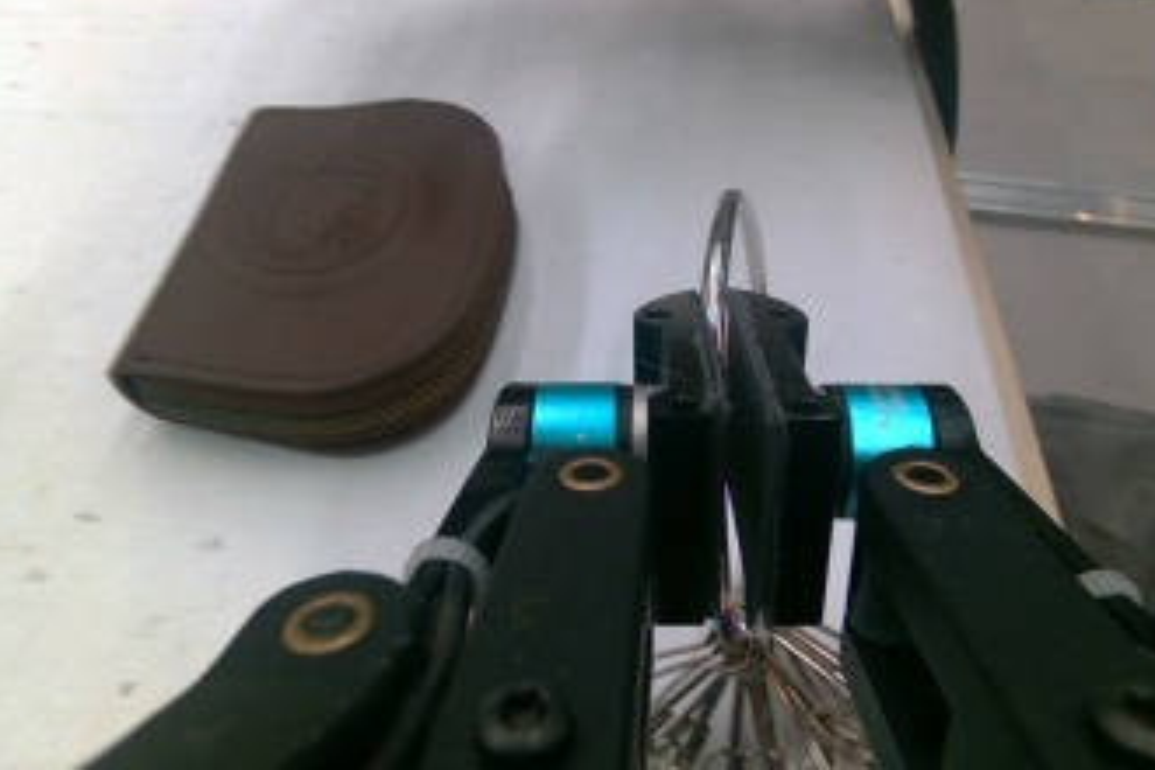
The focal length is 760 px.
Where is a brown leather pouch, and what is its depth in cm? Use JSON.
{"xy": [309, 341], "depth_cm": 17.4}
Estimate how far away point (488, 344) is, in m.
0.201
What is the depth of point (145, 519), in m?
0.178
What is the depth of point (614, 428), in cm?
8.7
